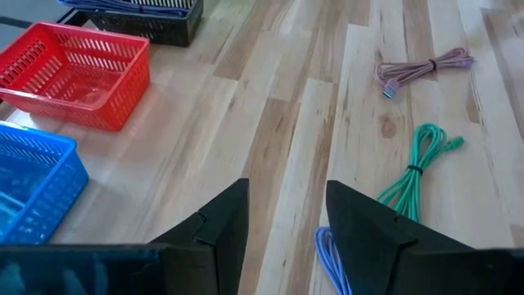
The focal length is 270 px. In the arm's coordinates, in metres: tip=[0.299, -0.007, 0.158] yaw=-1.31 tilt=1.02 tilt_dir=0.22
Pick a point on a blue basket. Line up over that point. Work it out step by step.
Blue basket: at (37, 163)
Where the gripper would land: (266, 280)
Offset right in the picture ≈ -0.245 m
Offset up in the picture ≈ 0.109 m
Picture right, in the arm's axes = (cos(yaw), sin(yaw)) = (cos(-1.31), sin(-1.31)) = (0.258, -0.966)
Picture up, in the arm's axes = (-sin(yaw), cos(yaw)) = (0.966, 0.258)
Move = offset right · picture right + offset up · picture up = -0.245 · (0.258, -0.966) + 0.109 · (0.966, 0.258) = (0.042, 0.265) m
New position = tip + move = (0.299, -0.007) + (0.042, 0.265) = (0.341, 0.258) m
Distance to move = √(0.042² + 0.265²) = 0.268 m
Lined up already (within 0.02 m)? 0.268 ≥ 0.02, so no
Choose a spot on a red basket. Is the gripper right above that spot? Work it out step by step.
Red basket: at (75, 69)
Where the gripper would land: (266, 280)
Offset right in the picture ≈ -0.261 m
Offset up in the picture ≈ 0.255 m
Picture right, in the arm's axes = (cos(yaw), sin(yaw)) = (cos(-1.31), sin(-1.31)) = (0.258, -0.966)
Picture up, in the arm's axes = (-sin(yaw), cos(yaw)) = (0.966, 0.258)
Move = offset right · picture right + offset up · picture up = -0.261 · (0.258, -0.966) + 0.255 · (0.966, 0.258) = (0.179, 0.318) m
New position = tip + move = (0.299, -0.007) + (0.179, 0.318) = (0.478, 0.311) m
Distance to move = √(0.179² + 0.318²) = 0.365 m
Lined up (within 0.02 m)? 0.365 ≥ 0.02, so no
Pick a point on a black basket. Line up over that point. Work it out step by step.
Black basket: at (168, 29)
Where the gripper would land: (266, 280)
Offset right in the picture ≈ -0.139 m
Offset up in the picture ≈ 0.305 m
Picture right, in the arm's axes = (cos(yaw), sin(yaw)) = (cos(-1.31), sin(-1.31)) = (0.258, -0.966)
Picture up, in the arm's axes = (-sin(yaw), cos(yaw)) = (0.966, 0.258)
Move = offset right · picture right + offset up · picture up = -0.139 · (0.258, -0.966) + 0.305 · (0.966, 0.258) = (0.259, 0.213) m
New position = tip + move = (0.299, -0.007) + (0.259, 0.213) = (0.558, 0.206) m
Distance to move = √(0.259² + 0.213²) = 0.335 m
Lined up already (within 0.02 m)? 0.335 ≥ 0.02, so no
